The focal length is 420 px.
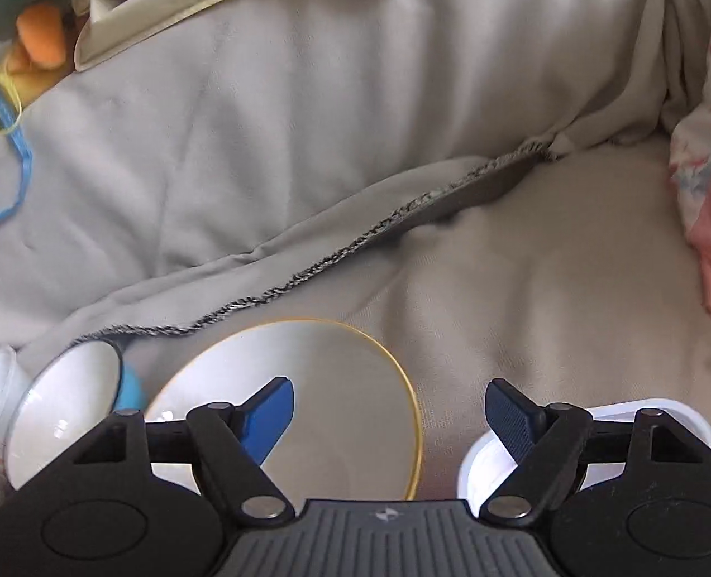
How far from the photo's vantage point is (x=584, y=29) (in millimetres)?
332

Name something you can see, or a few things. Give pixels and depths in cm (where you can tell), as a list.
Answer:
- small white dish [611,472]
- yellow-rimmed bowl [325,389]
- grey cushion [325,105]: 36.2 cm
- blue bowl [68,402]: 27.1 cm

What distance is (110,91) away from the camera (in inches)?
12.54

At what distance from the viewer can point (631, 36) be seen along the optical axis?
0.330m

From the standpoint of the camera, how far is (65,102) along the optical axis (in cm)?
31.3

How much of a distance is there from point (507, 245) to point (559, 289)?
0.065 metres

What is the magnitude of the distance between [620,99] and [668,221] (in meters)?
0.181

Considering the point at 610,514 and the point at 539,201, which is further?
the point at 539,201

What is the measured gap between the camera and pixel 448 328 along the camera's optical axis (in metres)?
0.255

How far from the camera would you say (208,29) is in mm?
309

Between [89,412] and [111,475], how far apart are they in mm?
284

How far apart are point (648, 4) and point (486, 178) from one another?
0.316 m

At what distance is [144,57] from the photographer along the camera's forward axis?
310 millimetres

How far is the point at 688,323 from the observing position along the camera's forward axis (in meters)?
0.197

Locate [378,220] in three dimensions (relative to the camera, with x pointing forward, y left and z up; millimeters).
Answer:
(367, -20, 61)

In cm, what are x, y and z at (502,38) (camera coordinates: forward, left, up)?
(33.6, -13.9, 24.7)

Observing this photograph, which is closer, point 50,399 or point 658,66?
point 50,399

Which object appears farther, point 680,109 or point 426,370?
point 680,109
